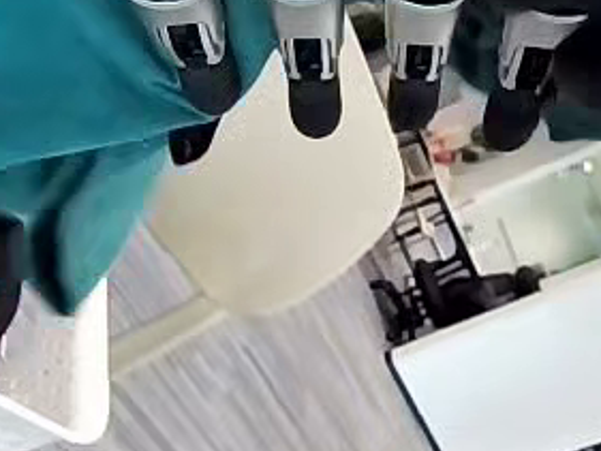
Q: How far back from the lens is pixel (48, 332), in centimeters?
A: 38.5 centimeters.
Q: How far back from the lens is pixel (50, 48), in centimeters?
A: 19.1 centimeters.
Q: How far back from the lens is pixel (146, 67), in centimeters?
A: 18.3 centimeters.
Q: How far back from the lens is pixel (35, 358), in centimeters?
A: 37.3 centimeters.
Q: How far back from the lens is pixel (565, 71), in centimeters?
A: 7.4 centimeters.
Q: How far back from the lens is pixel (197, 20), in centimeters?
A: 12.0 centimeters.
